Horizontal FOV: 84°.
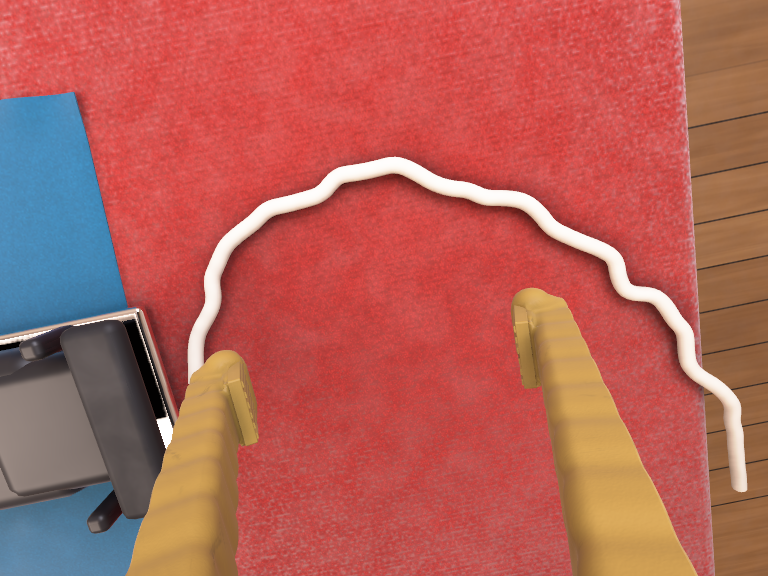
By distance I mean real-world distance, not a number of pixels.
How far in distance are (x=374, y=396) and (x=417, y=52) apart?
36.2 cm

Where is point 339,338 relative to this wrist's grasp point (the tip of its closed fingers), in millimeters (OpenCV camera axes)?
(-48, 20, 236)

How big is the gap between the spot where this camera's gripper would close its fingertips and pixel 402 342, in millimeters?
241

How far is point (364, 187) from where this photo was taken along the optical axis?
437 millimetres

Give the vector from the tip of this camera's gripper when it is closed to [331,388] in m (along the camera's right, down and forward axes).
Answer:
(-0.058, 0.077, 0.246)

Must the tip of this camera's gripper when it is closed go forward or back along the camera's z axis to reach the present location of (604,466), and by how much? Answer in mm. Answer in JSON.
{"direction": "back", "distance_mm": 138}

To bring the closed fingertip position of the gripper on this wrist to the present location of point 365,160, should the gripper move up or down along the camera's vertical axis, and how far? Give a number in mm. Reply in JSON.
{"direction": "up", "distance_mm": 166}

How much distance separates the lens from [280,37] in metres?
0.408

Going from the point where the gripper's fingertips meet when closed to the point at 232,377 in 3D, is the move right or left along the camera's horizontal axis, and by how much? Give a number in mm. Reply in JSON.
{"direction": "left", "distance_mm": 68}

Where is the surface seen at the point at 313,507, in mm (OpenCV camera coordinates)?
(-84, 261, 505)

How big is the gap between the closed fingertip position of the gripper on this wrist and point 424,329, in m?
0.241

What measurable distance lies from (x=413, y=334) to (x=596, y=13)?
1.203ft

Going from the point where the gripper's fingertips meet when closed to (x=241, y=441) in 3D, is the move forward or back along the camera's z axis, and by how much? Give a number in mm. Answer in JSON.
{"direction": "back", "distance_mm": 38}

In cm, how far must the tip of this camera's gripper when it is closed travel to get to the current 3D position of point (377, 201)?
24.4

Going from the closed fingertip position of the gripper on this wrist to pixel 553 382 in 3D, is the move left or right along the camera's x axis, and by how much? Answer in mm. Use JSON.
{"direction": "right", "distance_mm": 55}

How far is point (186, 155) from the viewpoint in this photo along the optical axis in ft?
1.399

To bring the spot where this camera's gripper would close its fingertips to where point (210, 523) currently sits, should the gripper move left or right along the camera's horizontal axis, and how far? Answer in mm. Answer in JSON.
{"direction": "left", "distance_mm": 41}

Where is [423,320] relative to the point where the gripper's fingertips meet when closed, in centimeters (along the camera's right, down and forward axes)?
(4.4, 0.0, 23.4)

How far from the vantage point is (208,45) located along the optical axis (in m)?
0.408

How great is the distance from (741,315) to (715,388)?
101.5 cm
